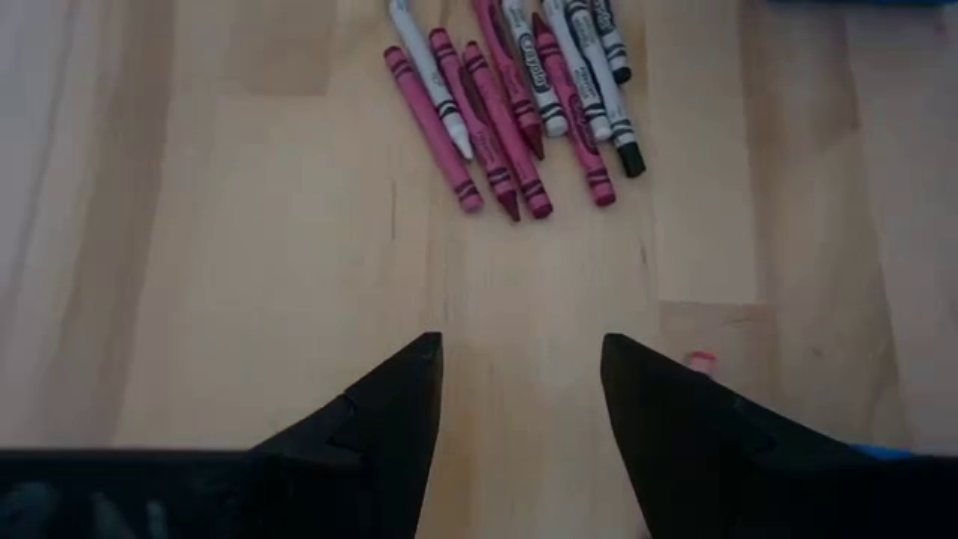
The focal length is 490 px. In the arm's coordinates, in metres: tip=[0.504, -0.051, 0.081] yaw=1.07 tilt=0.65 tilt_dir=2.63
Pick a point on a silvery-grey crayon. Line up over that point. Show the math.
Silvery-grey crayon: at (633, 169)
Where the gripper would land: (509, 384)
Offset right in the image ≈ 0.051 m
Offset up in the image ≈ 0.084 m
Image right, in the arm's axes = (cos(yaw), sin(yaw)) = (cos(1.07), sin(1.07)) = (0.480, 0.877)
Image up, in the arm's axes = (-sin(yaw), cos(yaw)) = (-0.877, 0.480)
Move = offset right · image right + offset up · image up = 0.051 · (0.480, 0.877) + 0.084 · (-0.877, 0.480) = (-0.049, 0.085) m
Goal = tip + move = (0.504, -0.051) + (-0.049, 0.085) = (0.455, 0.034) m
Distance to move = √((-0.049)² + 0.085²) = 0.098 m
Already lined up (within 0.02 m)? 0.098 ≥ 0.02, so no
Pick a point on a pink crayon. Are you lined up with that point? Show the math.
Pink crayon: at (397, 62)
Where the gripper would land: (509, 384)
Offset right in the image ≈ -0.045 m
Offset up in the image ≈ 0.130 m
Image right, in the arm's axes = (cos(yaw), sin(yaw)) = (cos(1.07), sin(1.07)) = (0.480, 0.877)
Image up, in the arm's axes = (-sin(yaw), cos(yaw)) = (-0.877, 0.480)
Move = offset right · image right + offset up · image up = -0.045 · (0.480, 0.877) + 0.130 · (-0.877, 0.480) = (-0.136, 0.023) m
Goal = tip + move = (0.504, -0.051) + (-0.136, 0.023) = (0.368, -0.028) m
Distance to move = √((-0.136)² + 0.023²) = 0.138 m
Lined up (within 0.02 m)? 0.138 ≥ 0.02, so no
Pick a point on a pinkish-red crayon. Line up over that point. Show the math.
Pinkish-red crayon: at (530, 184)
Where the gripper would land: (509, 384)
Offset right in the image ≈ 0.010 m
Offset up in the image ≈ 0.076 m
Image right, in the arm's axes = (cos(yaw), sin(yaw)) = (cos(1.07), sin(1.07)) = (0.480, 0.877)
Image up, in the arm's axes = (-sin(yaw), cos(yaw)) = (-0.877, 0.480)
Move = offset right · image right + offset up · image up = 0.010 · (0.480, 0.877) + 0.076 · (-0.877, 0.480) = (-0.062, 0.045) m
Goal = tip + move = (0.504, -0.051) + (-0.062, 0.045) = (0.442, -0.006) m
Distance to move = √((-0.062)² + 0.045²) = 0.077 m
Already lined up (within 0.02 m)? 0.077 ≥ 0.02, so no
